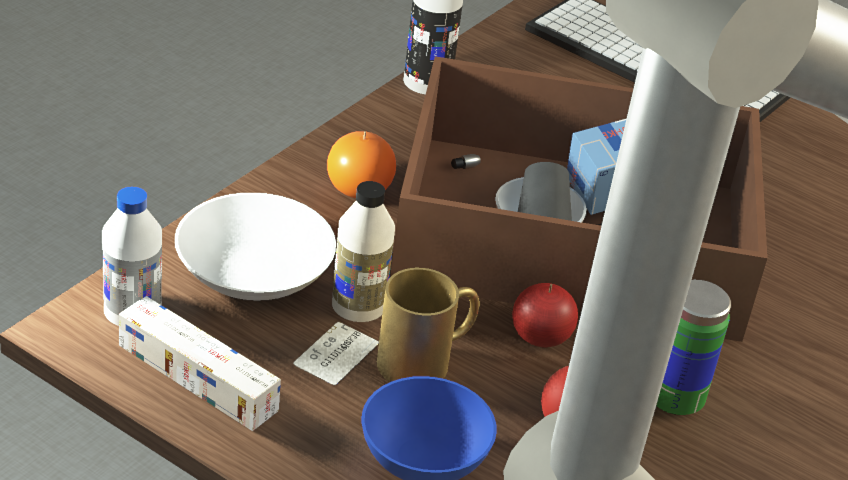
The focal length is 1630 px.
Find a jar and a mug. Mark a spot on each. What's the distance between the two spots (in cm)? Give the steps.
Jar: at (695, 349), depth ≈ 164.9 cm
Mug: at (421, 333), depth ≈ 165.4 cm
Difference across the image ≈ 27.8 cm
Depth difference = 165.4 − 164.9 = 0.5 cm
Straight-line distance = √(difference across the image² + depth difference²) = √(27.8² + 0.5²) = 27.8 cm
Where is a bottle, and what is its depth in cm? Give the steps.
Pixel: (363, 255)
Edge pixels: (337, 248), (391, 254)
Span in the image = √((391 − 337)² + (254 − 248)²) = 54 px
Physical span ≈ 5.7 cm
Distance = focal length × physical span ÷ span in the image = 1630 × 5.7 ÷ 54 = 172.1 cm
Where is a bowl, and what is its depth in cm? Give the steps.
Pixel: (255, 245)
Edge pixels: (176, 246), (335, 246)
Span in the image = 335 − 176 = 159 px
Physical span ≈ 17.5 cm
Distance = focal length × physical span ÷ span in the image = 1630 × 17.5 ÷ 159 = 179.4 cm
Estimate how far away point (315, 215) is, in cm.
184.6
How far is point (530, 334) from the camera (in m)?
1.745
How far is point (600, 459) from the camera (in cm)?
132.4
